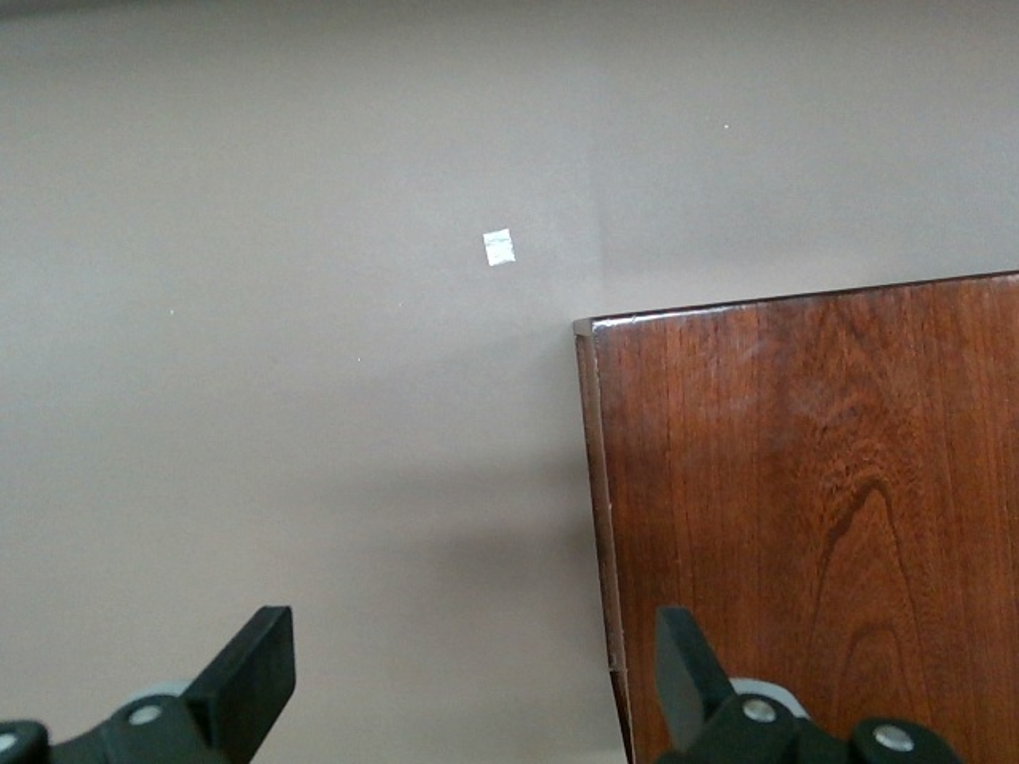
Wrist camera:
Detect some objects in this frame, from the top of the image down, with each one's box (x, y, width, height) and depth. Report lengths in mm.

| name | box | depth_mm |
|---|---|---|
| small white paper piece | [484, 229, 32, 37] | 564 |
| brown wooden cabinet | [575, 274, 444, 490] | 362 |

